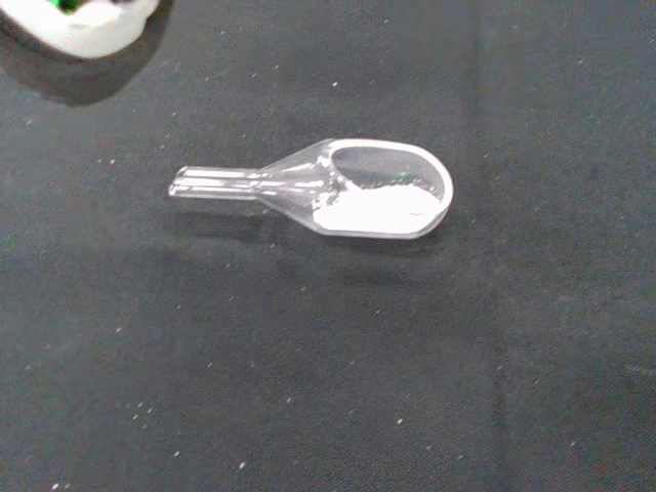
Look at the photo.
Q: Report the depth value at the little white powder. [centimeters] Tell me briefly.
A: Approximately 22.9cm.
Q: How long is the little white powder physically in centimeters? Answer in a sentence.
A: I'd guess 4.5cm.
